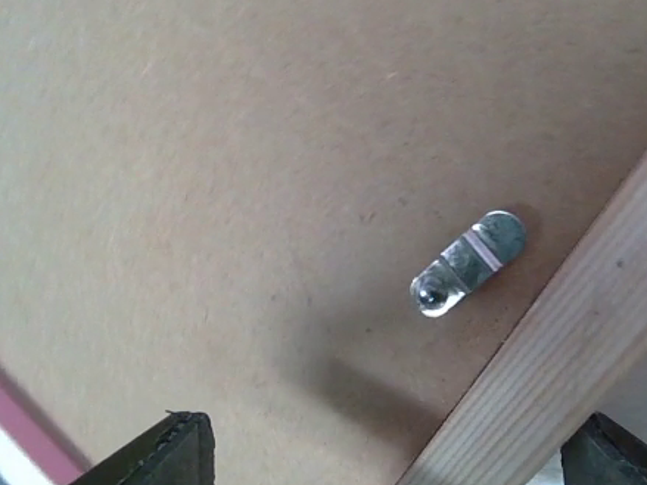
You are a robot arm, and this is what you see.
the small metal clip distance from fingertips ... 3.9 centimeters
